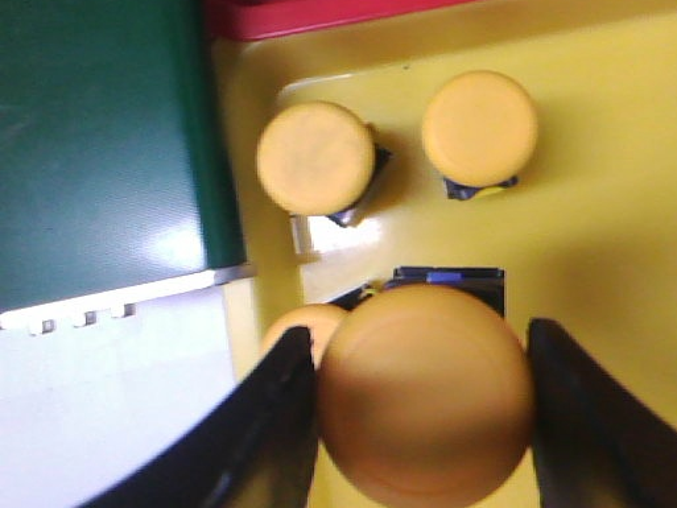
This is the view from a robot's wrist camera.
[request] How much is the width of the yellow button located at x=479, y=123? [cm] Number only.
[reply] 3.8
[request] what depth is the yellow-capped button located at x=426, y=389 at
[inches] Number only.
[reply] 3.9
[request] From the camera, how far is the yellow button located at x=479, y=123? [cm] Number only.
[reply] 21.2
